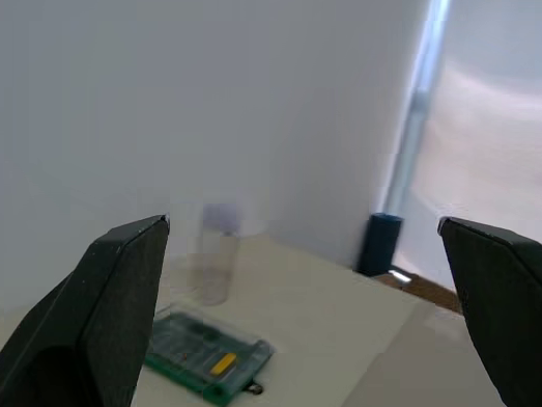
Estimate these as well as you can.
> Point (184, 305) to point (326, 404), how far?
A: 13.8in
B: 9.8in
B: 9.8in
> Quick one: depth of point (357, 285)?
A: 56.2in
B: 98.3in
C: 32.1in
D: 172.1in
C: 32.1in
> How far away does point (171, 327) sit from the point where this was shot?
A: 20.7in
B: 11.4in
A: 20.7in
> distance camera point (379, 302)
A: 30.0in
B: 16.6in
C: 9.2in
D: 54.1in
A: 30.0in
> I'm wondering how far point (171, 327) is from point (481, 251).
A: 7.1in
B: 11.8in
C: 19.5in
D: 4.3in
C: 19.5in
